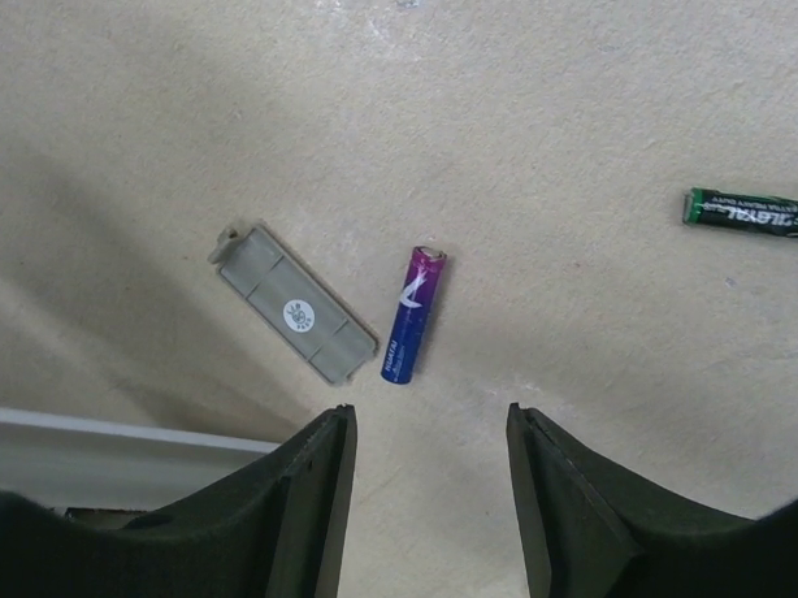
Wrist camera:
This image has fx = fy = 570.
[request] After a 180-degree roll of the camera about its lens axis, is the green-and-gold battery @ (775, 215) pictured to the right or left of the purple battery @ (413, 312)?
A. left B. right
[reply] A
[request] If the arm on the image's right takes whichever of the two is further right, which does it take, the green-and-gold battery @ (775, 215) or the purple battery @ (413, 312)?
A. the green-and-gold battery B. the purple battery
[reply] A
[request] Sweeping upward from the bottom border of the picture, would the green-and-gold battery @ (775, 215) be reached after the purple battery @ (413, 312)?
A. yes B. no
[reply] A
